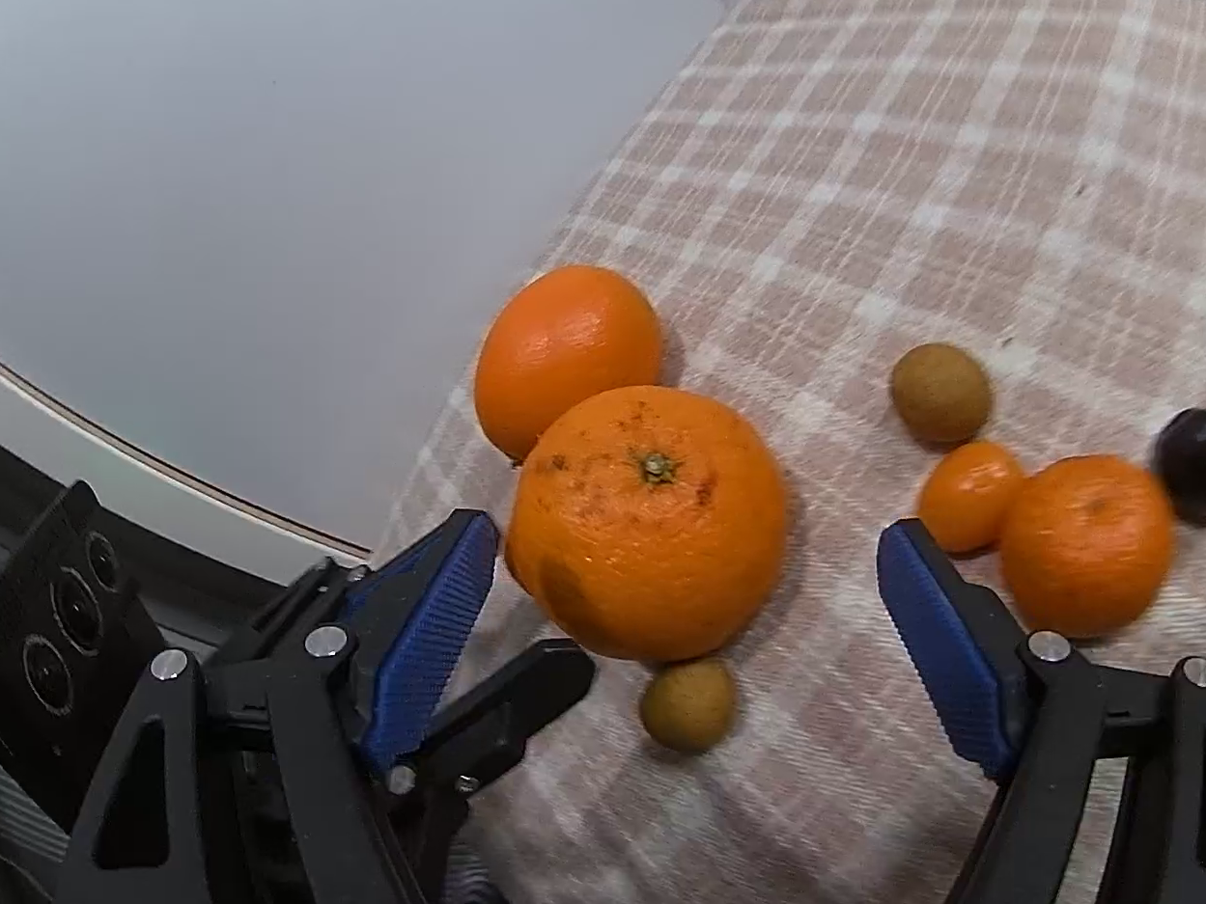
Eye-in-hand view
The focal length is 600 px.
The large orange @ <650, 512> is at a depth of 131 mm.
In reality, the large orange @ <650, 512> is 67 mm wide.
